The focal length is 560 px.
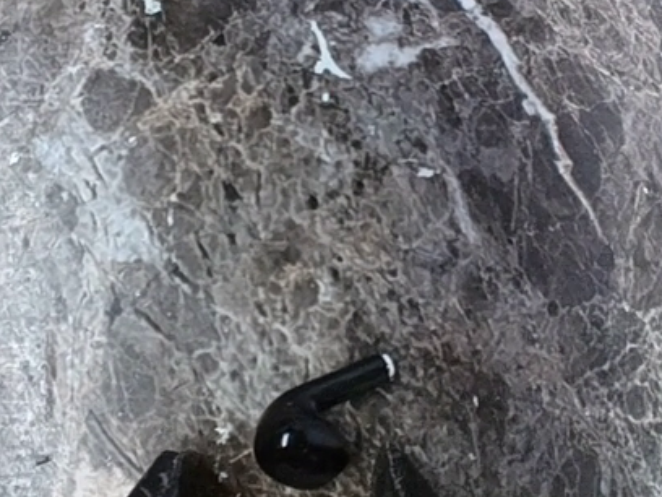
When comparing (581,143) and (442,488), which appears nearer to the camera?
(442,488)

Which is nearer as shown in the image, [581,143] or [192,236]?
[192,236]

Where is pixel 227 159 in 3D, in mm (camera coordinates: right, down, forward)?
(-22, -19, 117)

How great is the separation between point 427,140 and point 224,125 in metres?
0.05

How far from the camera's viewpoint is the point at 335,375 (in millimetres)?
107

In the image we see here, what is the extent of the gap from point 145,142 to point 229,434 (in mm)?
64

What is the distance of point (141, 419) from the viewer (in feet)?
0.33

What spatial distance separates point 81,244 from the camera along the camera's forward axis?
10.7 centimetres

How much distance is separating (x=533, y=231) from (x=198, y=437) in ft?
0.28

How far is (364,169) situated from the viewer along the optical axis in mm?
121

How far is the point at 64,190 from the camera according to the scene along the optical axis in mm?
109

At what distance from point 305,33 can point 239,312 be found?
0.07m

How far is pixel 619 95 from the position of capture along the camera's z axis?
13.9 centimetres

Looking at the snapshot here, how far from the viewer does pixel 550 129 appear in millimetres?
132

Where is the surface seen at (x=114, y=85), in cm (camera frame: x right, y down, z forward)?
(-4.9, -3.7, 11.7)

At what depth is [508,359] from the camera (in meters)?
0.12
